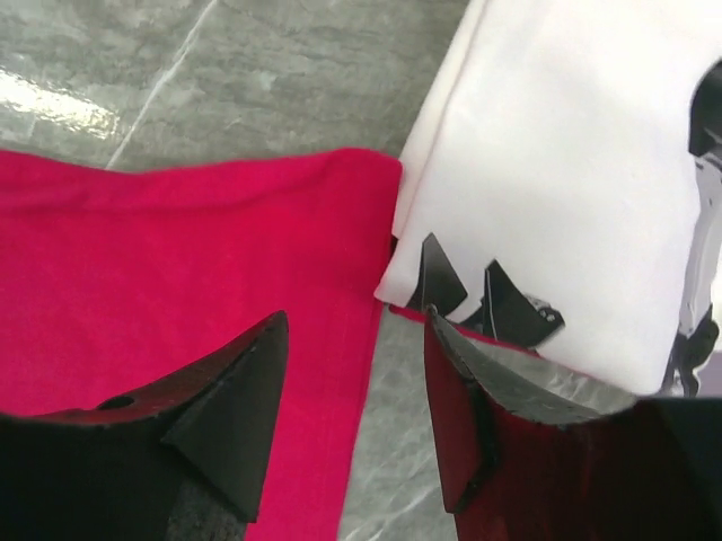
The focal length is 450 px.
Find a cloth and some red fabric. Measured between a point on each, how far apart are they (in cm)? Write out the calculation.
Cloth: pixel (553, 192), depth ≈ 20.6 cm
Red fabric: pixel (133, 273), depth ≈ 20.7 cm
Offset across the image ≈ 20.0 cm
Depth offset = 20.7 - 20.6 = 0.1 cm
Distance = √(offset across the image² + depth offset²) = √(20.0² + 0.1²) = 20.0 cm
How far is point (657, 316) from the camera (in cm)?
22.5
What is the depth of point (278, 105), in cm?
21.2
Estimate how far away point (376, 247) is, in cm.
23.4
